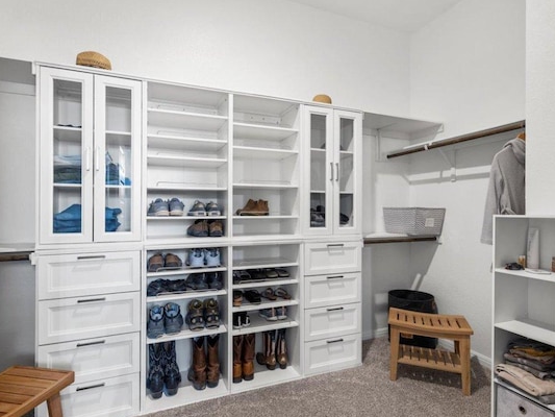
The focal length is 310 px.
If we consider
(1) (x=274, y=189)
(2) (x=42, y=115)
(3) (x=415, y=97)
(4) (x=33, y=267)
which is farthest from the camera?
(3) (x=415, y=97)

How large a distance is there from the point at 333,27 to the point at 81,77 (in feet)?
7.05

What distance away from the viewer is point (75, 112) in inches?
69.0

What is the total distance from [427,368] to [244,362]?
133cm

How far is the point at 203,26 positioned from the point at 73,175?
1.48 m

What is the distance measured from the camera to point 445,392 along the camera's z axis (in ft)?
6.65

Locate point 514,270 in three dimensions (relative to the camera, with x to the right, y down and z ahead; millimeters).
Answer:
(1187, 310, 1578)

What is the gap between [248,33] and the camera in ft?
8.30

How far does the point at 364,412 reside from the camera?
6.03 feet

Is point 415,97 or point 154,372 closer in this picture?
point 154,372

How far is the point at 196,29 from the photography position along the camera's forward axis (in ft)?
7.78

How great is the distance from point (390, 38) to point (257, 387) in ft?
10.8

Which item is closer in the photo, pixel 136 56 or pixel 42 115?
pixel 42 115

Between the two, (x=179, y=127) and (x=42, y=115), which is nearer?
(x=42, y=115)

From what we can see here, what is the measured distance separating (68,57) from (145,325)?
1785 millimetres

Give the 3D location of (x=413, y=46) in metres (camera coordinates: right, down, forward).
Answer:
(1.35, -1.61, 3.14)

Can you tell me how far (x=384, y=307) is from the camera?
3042 millimetres

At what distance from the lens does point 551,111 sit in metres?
1.57

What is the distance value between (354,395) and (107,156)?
2.12m

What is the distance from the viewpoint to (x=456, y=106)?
2.72 metres

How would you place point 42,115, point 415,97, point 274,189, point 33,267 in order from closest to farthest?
point 42,115
point 33,267
point 274,189
point 415,97

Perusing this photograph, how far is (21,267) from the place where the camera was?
1.97 metres

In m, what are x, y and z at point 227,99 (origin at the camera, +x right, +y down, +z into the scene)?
(-0.33, -0.72, 2.09)
